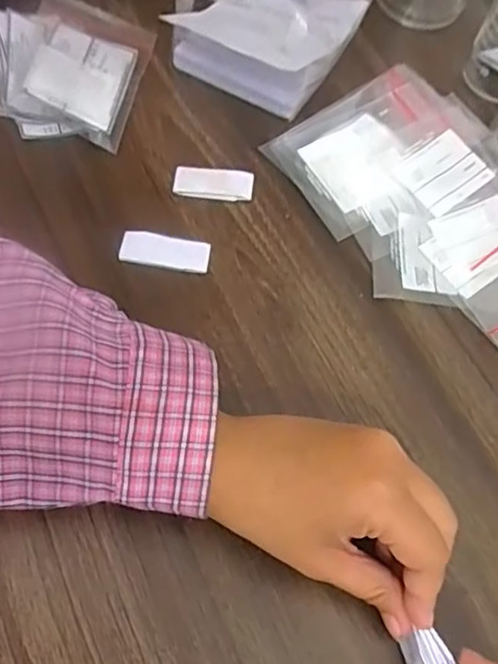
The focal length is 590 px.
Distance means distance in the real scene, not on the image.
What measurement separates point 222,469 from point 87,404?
59mm

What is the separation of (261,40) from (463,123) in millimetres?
130

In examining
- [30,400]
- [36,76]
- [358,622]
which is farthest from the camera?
[36,76]

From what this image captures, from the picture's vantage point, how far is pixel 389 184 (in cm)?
36.2

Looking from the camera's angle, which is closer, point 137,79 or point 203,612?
point 203,612

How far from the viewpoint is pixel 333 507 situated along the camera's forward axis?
0.209m

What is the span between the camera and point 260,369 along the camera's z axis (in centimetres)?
30.2

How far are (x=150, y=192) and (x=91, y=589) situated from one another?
0.711 feet

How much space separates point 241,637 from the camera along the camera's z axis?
23.6 cm

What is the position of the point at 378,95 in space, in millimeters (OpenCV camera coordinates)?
(77, -141, 396)

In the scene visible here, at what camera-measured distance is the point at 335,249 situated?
0.346m

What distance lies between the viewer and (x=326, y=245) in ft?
1.138

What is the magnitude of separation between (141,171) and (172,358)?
0.151 metres

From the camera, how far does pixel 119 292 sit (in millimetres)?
317

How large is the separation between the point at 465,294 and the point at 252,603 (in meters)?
0.201

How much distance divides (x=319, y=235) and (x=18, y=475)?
21.1 cm

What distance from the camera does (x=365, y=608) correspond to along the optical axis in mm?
250

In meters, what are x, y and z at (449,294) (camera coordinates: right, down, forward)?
(0.107, -0.018, 0.337)

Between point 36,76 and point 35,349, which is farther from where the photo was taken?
point 36,76

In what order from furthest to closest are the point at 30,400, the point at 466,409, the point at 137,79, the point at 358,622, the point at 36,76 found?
1. the point at 137,79
2. the point at 36,76
3. the point at 466,409
4. the point at 358,622
5. the point at 30,400

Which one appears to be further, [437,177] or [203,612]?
[437,177]

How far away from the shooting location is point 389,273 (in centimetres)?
33.9

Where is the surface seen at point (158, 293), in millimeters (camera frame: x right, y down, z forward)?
(-48, -19, 316)
